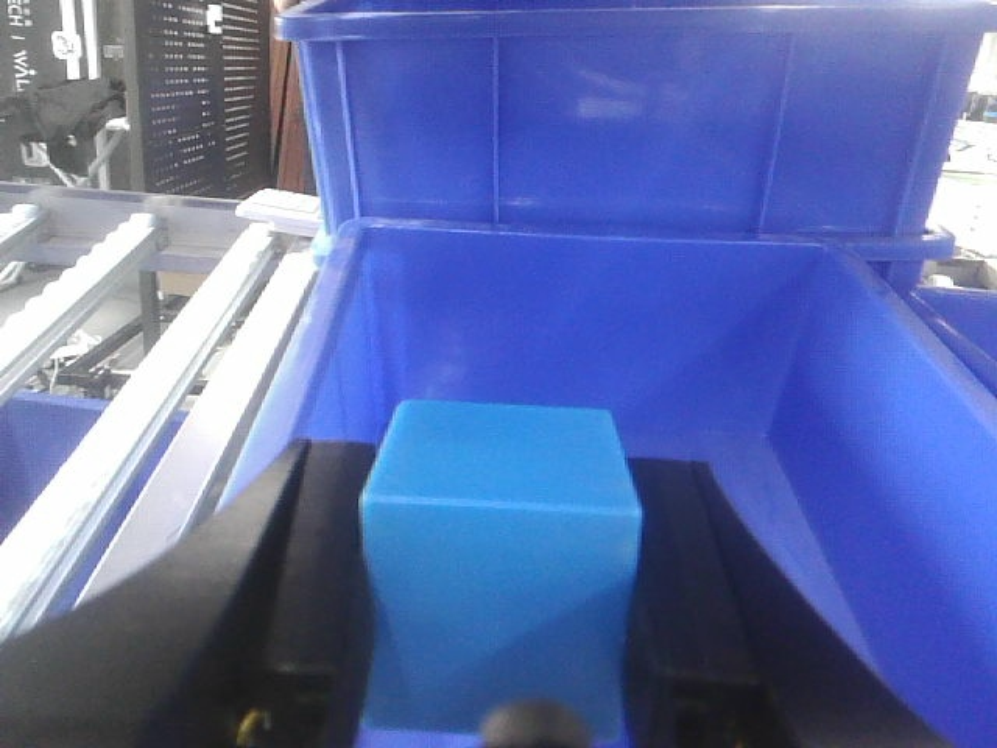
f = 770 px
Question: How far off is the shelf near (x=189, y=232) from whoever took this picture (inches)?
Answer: About 38.4 inches from the camera.

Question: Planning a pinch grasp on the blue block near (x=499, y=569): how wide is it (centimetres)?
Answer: It measures about 3.3 centimetres.

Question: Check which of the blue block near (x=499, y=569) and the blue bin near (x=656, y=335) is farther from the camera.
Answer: That's the blue bin.

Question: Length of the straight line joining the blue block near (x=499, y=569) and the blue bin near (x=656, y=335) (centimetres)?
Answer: My estimate is 47.9 centimetres.

